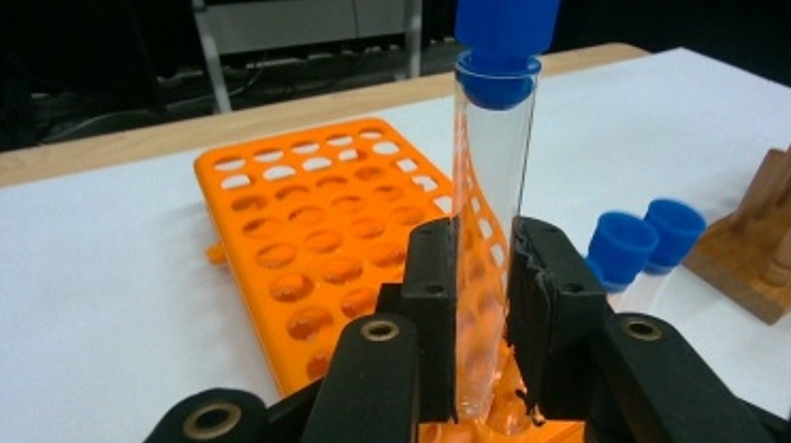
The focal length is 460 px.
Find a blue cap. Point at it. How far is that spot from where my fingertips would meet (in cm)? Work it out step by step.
Where the fingertips would meet: pixel (478, 274), depth ≈ 11.4 cm
Blue cap: pixel (625, 237), depth ≈ 12.4 cm
Forward = object depth − fingertip depth = 12.4 − 11.4 = 1.0 cm
Right of the fingertips ≈ 4.0 cm
Down from the fingertips ≈ -0.9 cm
Distance = √(forward² + right² + down²) = √(1.0² + 4.0² + (-0.9)²) = 4.2 cm
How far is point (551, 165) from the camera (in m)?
0.381
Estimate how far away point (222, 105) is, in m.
1.591
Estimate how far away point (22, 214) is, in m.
0.292
